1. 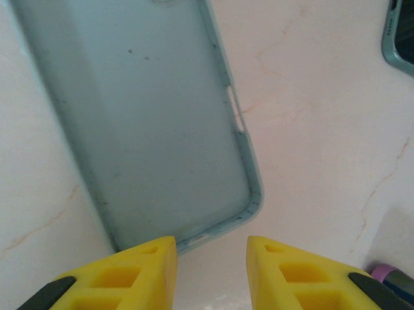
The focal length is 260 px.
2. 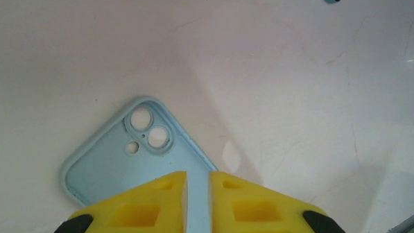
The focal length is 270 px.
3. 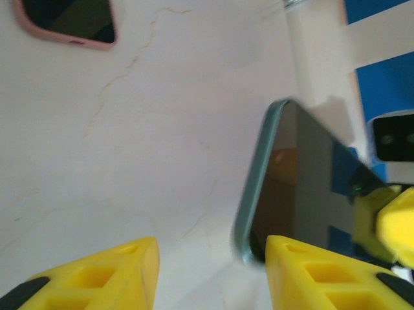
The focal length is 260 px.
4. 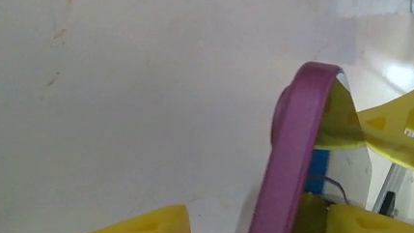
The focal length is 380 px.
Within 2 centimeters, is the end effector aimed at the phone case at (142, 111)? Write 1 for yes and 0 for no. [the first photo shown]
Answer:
0
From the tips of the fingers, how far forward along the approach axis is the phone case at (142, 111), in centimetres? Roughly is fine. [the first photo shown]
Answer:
4 centimeters ahead.
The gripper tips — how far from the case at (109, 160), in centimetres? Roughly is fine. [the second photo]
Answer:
roughly 9 centimeters
